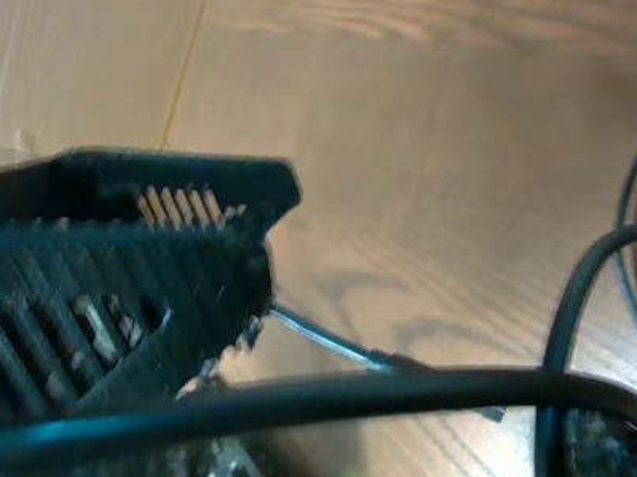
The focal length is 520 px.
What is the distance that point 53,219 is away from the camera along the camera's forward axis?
16.6cm

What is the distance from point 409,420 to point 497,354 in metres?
0.088

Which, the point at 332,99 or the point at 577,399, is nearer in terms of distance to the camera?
the point at 577,399

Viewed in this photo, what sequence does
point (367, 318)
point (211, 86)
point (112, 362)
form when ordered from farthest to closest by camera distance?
point (211, 86)
point (367, 318)
point (112, 362)

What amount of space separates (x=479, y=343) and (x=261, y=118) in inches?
15.30

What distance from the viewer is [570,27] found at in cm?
30.7

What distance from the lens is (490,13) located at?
0.360 meters

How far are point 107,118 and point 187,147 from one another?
0.135 metres

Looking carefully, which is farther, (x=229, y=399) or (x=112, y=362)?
(x=112, y=362)

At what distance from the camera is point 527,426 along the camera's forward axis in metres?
0.290

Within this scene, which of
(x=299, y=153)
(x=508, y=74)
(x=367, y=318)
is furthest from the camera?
(x=299, y=153)

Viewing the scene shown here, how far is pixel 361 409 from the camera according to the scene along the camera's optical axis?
66 millimetres

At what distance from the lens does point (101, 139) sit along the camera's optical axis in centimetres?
80.9

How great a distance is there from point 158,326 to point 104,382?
1.1 centimetres

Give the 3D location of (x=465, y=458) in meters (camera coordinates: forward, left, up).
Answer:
(0.320, -0.094, -0.141)

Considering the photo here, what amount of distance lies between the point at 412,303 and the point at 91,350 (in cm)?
31.4

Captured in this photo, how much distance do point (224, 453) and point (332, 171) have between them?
0.284m

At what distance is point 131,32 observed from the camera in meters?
0.779

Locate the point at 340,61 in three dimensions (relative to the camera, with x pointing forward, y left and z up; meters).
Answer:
(0.498, -0.022, 0.169)

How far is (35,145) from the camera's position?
30.17 inches

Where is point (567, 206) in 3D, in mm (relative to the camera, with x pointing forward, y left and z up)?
(291, -146, 19)

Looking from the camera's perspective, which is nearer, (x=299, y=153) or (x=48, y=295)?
(x=48, y=295)

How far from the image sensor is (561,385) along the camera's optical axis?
7.0 centimetres
